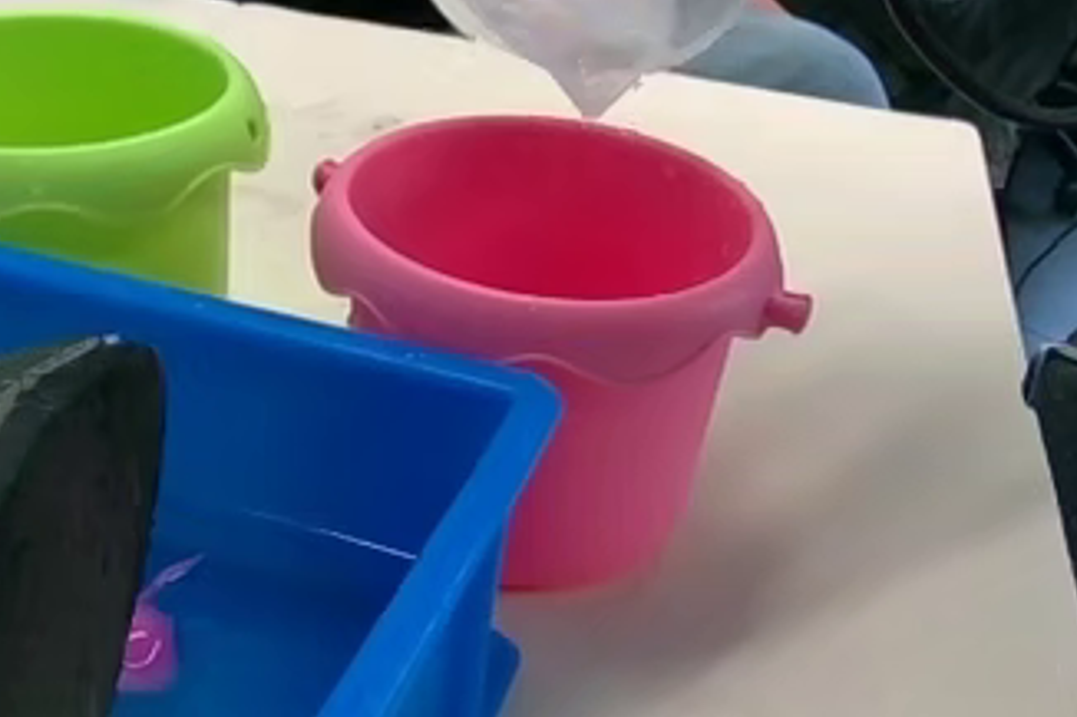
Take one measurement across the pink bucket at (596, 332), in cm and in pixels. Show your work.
Real size ≈ 11.9 cm
Endpoints: (465, 120), (690, 485)
Size in pixels = √((690 - 465)² + (485 - 120)²) = 429 px
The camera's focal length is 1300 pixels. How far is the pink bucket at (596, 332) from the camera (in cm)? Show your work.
Depth = focal length · real size / size in pixels = 1300 · 11.9 / 429 = 36.1 cm
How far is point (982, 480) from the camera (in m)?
0.40
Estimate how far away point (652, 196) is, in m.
0.36
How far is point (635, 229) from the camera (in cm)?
36.6
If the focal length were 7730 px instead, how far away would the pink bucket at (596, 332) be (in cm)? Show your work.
Depth = focal length · real size / size in pixels = 7730 · 11.9 / 429 = 214.4 cm
